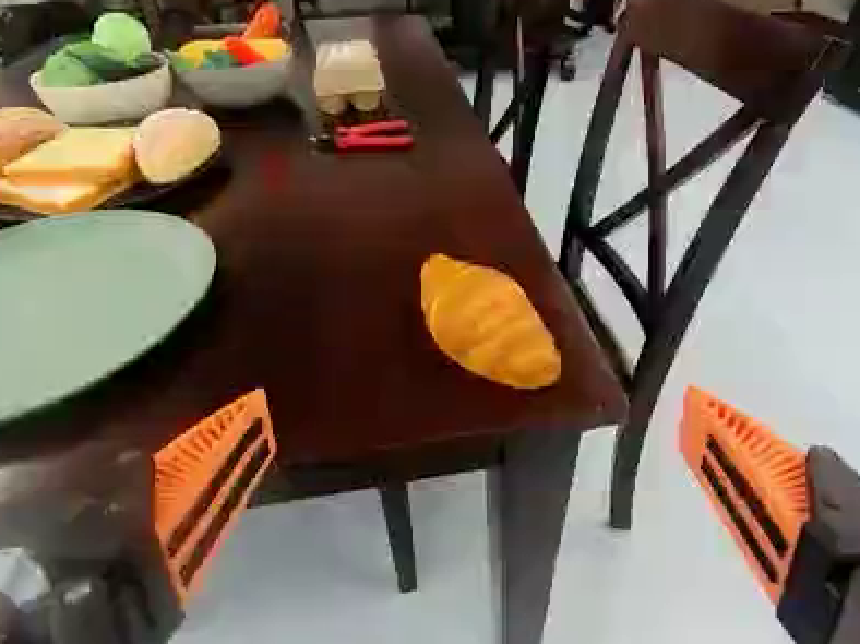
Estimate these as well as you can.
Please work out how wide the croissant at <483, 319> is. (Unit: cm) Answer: about 6cm
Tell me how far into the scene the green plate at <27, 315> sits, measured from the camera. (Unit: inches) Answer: about 15in
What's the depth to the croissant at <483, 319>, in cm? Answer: about 33cm
